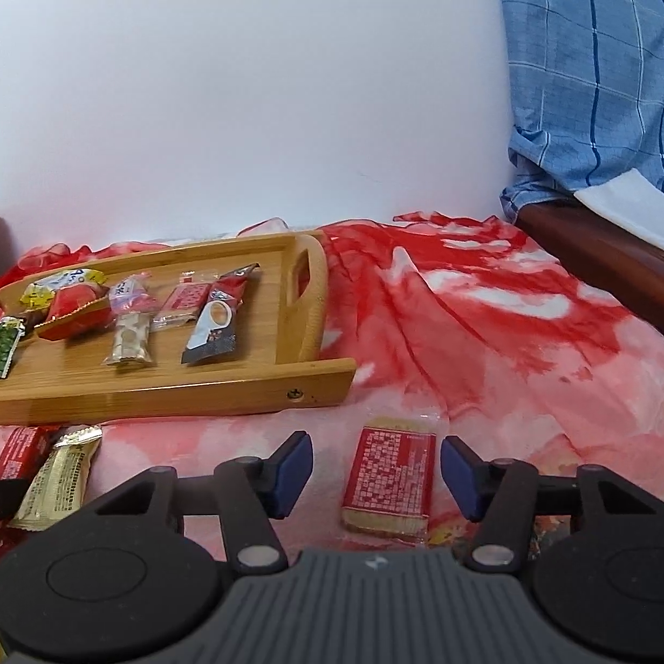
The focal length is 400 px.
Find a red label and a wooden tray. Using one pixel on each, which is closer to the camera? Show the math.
Red label: pixel (392, 466), depth ≈ 17.5 cm
Wooden tray: pixel (273, 329), depth ≈ 26.7 cm
Depths: 17.5 < 26.7
Answer: red label
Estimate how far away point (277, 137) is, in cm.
55.4
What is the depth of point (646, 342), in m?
0.295
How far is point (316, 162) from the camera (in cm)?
58.6
